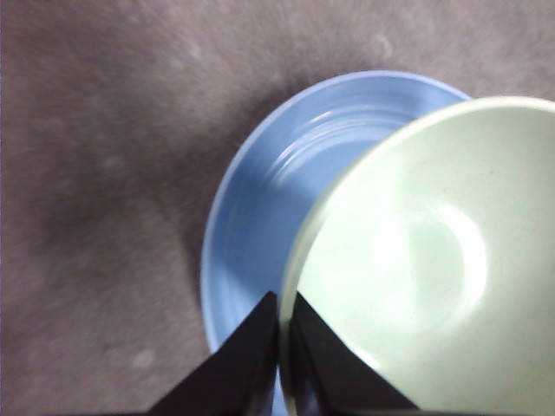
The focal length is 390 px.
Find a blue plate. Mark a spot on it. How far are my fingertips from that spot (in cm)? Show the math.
Where the fingertips would meet: at (287, 303), depth ≈ 12.3 cm
Blue plate: at (313, 136), depth ≈ 20.5 cm
Ahead = object depth − fingertip depth = 20.5 − 12.3 = 8.2 cm
Right of the fingertips ≈ 1.4 cm
Down from the fingertips ≈ -6.7 cm
Straight-line distance = √(ahead² + right² + down²) = √(8.2² + 1.4² + (-6.7)²) = 10.7 cm
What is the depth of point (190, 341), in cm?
18.6
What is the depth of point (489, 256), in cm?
16.1
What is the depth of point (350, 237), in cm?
14.9
